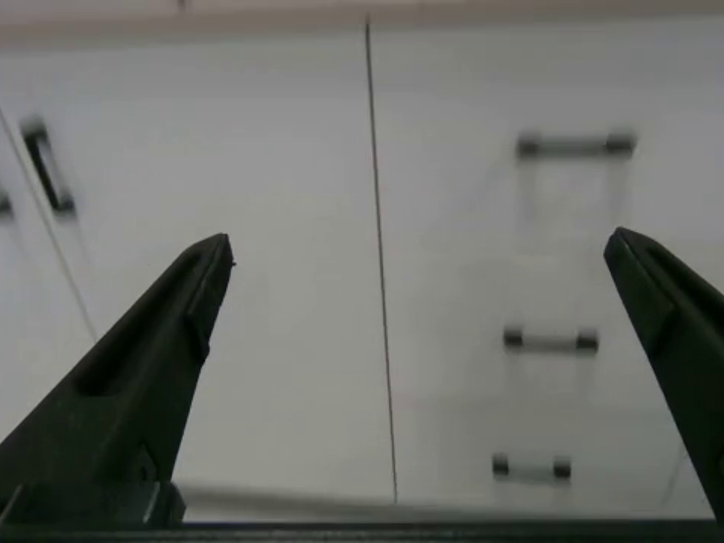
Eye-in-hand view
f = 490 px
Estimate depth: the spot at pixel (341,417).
62.7 centimetres
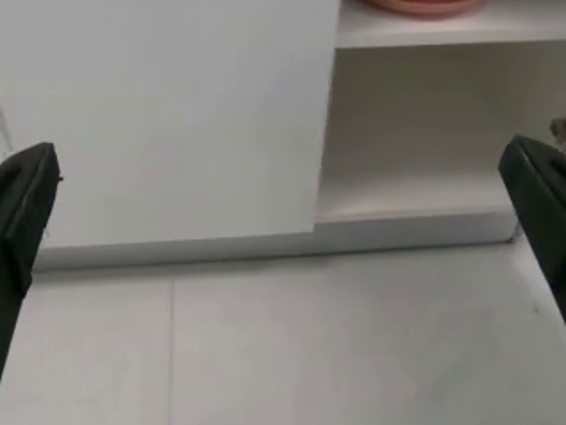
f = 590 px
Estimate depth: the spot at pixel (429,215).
87.5 centimetres
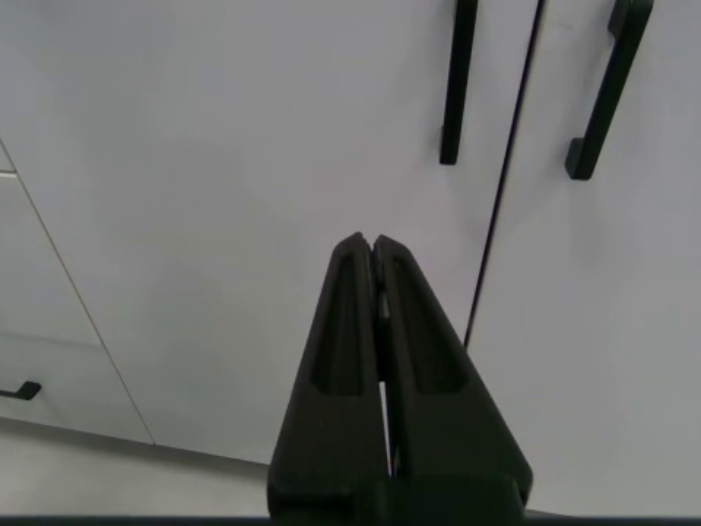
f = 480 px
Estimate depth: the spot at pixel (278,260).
39.6 centimetres
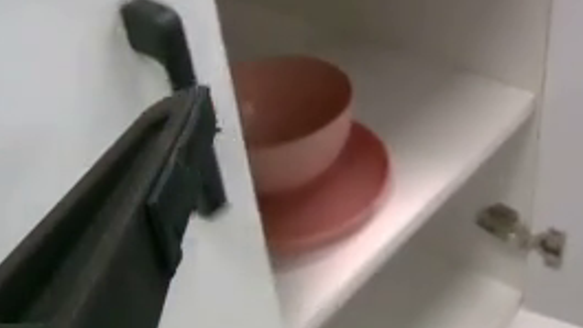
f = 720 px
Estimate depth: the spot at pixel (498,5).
63.5 centimetres
